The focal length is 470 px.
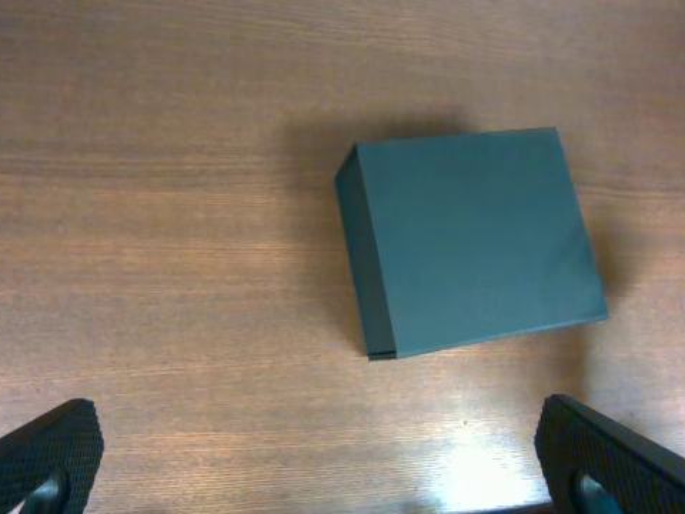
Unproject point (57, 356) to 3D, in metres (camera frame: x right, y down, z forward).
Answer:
(-0.239, 0.083, 0.376)

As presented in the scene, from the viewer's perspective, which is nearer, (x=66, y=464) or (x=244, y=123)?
(x=66, y=464)

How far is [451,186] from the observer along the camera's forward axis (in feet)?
1.329

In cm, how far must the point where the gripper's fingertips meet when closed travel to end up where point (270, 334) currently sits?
33.5

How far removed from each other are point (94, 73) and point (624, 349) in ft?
2.019

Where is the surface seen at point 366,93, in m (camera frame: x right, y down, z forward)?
(0.025, -0.177, 0.503)

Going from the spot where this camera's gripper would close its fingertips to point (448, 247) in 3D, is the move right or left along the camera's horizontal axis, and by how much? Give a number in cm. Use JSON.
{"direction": "right", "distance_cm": 9.3}

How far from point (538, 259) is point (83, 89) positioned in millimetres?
448

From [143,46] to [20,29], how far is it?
0.112 m

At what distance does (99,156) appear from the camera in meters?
0.419

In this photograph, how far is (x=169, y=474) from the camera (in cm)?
37.9

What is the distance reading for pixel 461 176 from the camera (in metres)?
0.410

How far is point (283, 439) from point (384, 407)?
98 mm

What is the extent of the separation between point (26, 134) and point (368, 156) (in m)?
0.312

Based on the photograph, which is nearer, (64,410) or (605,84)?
(64,410)

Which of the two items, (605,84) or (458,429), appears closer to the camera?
(458,429)

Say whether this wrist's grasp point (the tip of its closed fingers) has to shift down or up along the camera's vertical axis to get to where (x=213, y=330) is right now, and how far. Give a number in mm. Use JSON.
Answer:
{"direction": "down", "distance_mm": 32}

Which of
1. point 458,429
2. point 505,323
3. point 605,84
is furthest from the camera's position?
point 605,84

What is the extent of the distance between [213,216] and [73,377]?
18.3 cm

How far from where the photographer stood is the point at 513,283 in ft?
1.306

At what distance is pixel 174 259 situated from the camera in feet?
1.365

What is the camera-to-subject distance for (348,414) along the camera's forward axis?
42.5 centimetres

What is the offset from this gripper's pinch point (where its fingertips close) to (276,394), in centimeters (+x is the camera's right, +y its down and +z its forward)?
(-5.5, 9.0, 31.8)

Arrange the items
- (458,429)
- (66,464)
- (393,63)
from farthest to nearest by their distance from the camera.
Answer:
1. (393,63)
2. (458,429)
3. (66,464)

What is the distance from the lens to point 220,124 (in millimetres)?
454

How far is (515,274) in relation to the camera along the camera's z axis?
0.401 m

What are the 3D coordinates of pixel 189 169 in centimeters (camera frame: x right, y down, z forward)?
(-14.7, -8.4, 43.7)
